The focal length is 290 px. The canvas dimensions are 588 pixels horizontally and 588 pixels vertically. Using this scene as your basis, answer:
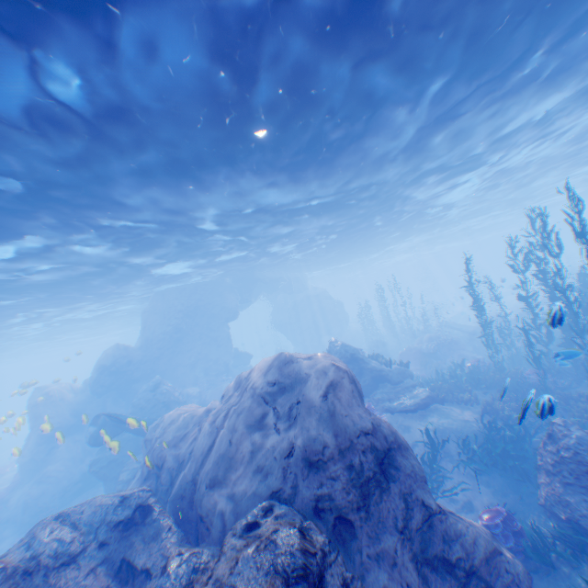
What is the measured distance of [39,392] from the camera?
23125mm

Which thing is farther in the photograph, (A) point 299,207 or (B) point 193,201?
(A) point 299,207

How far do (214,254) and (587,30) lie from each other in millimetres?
20460

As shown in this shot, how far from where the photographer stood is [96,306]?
28172 mm

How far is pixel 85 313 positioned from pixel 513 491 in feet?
116

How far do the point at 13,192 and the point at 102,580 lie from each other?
35.4 feet

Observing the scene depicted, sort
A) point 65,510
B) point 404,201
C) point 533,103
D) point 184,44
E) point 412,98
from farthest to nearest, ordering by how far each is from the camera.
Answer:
1. point 404,201
2. point 533,103
3. point 412,98
4. point 65,510
5. point 184,44

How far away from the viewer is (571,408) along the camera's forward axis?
438 inches

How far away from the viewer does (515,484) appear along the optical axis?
9555mm

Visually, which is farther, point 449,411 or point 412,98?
point 449,411

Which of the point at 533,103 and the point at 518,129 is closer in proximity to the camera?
the point at 533,103

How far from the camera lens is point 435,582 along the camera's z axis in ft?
16.2

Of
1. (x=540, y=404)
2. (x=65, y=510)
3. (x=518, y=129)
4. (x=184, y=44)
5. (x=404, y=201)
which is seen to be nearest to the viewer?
(x=540, y=404)

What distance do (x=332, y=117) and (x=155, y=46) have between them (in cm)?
568

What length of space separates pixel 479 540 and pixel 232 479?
4702 mm

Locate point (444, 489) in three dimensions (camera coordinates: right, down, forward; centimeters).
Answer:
(518, 673, 1014)

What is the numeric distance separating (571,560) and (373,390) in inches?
395

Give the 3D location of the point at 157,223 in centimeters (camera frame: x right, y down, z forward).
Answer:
(-662, -341, 1426)

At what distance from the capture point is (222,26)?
6.09 metres

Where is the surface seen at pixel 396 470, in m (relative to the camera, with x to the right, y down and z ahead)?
(2.00, 3.44, 5.73)

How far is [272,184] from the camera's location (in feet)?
44.1

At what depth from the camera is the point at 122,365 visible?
24203 mm

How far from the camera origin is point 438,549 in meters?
5.17
